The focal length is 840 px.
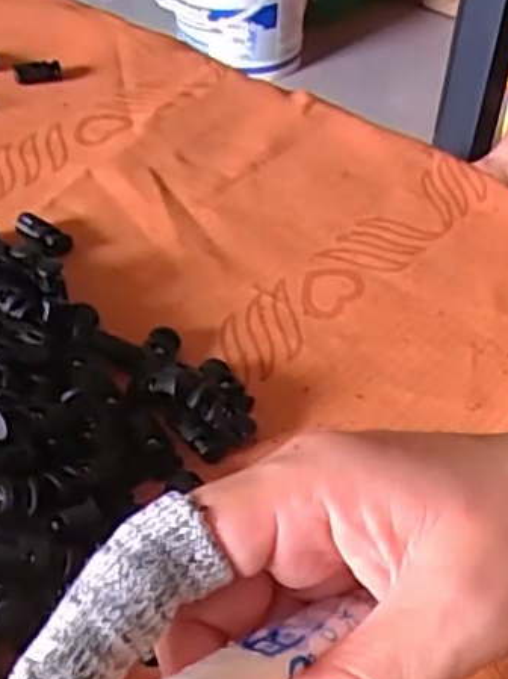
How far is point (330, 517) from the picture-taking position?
17.6cm

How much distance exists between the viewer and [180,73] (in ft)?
1.744

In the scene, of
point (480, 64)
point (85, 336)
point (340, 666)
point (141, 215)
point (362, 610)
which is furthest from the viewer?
point (480, 64)

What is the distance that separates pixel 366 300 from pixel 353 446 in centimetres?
21.6

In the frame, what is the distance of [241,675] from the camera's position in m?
0.159

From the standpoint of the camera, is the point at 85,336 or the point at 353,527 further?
the point at 85,336

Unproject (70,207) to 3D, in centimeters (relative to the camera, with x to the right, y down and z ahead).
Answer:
(-9.0, -6.4, 43.8)

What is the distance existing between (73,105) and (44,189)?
8.4 cm

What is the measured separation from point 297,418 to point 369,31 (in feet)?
5.296

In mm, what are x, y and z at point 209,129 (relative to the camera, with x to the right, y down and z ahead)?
(-24, -117, 490)

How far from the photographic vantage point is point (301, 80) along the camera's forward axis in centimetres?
164.4

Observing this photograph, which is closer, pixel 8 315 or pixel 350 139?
pixel 8 315

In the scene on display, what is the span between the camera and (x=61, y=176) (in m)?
0.457

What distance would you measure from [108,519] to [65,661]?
123 millimetres

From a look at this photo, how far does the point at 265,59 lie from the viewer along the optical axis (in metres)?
1.521

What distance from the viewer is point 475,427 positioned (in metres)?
0.341

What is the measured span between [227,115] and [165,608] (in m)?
0.376

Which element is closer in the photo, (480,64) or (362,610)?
(362,610)

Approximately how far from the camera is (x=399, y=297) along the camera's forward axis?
0.396 meters

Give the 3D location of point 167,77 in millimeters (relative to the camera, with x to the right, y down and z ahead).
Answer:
(-50, -155, 528)

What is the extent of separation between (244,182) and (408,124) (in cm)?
154.4

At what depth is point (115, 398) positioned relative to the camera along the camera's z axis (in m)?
0.335

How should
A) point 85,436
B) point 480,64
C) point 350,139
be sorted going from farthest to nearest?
point 480,64
point 350,139
point 85,436
